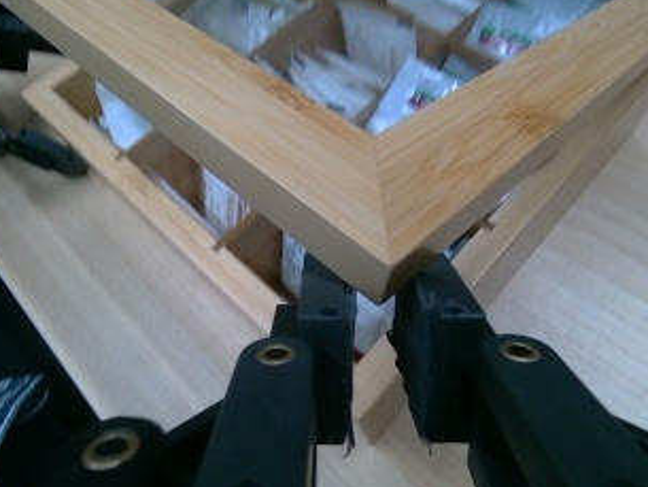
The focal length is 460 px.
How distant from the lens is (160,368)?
0.230m

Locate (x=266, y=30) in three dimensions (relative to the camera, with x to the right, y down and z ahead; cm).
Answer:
(-2.9, -10.7, 23.3)

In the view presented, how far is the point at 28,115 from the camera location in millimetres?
334

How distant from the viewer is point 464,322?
0.232ft

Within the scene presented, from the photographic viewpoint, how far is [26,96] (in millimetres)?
228

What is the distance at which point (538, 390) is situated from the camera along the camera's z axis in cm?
5.9

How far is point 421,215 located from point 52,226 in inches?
10.69

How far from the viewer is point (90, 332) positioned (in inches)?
9.61

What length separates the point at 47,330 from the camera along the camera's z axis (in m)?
0.248

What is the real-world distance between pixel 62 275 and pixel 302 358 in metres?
0.244

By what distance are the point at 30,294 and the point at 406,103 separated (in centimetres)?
22.7

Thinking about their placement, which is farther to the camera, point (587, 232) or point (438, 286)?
point (587, 232)

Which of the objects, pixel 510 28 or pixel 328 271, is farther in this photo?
pixel 510 28

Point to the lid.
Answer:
[383,215]

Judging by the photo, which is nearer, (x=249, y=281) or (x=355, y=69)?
(x=249, y=281)

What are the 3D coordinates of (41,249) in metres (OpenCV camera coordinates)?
(-0.167, 0.004, 0.274)

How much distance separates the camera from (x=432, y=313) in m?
0.073

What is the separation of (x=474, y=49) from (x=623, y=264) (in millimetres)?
128
